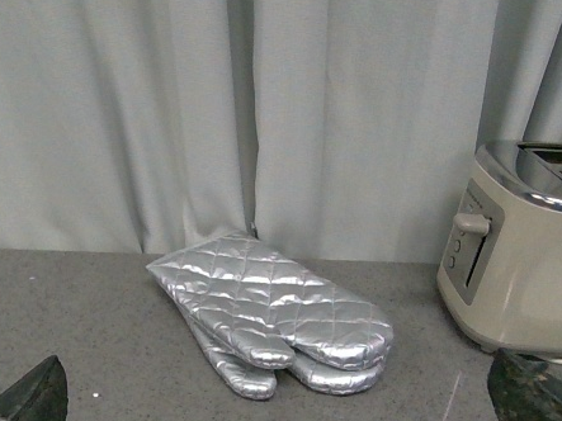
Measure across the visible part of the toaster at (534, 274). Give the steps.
Physical size ≈ 22.6 cm
Opposite edges: (534, 143), (534, 354)
Size in pixels = 354 - 143 = 211 px
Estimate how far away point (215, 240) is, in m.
0.654
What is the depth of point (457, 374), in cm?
51.1
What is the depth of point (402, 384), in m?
0.498
